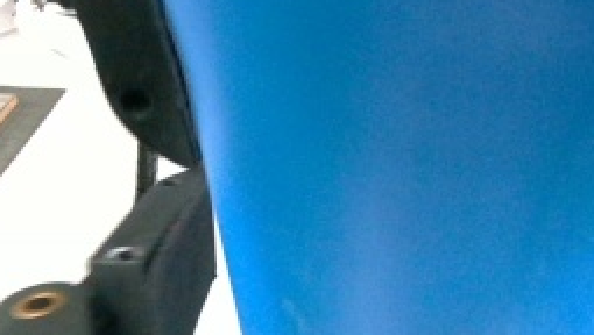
Please tell me the depth of pixel (x=59, y=210) as seen from the camera. Measure in metres. Roughly is fine. Answer in JSON. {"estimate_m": 1.2}
Pixel (x=96, y=117) is less than 0.7 m from camera, true? Answer in JSON. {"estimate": false}
For my depth test, please say which of pixel (x=52, y=75) and pixel (x=31, y=180) is the farther object. Answer in JSON. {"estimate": "pixel (x=52, y=75)"}
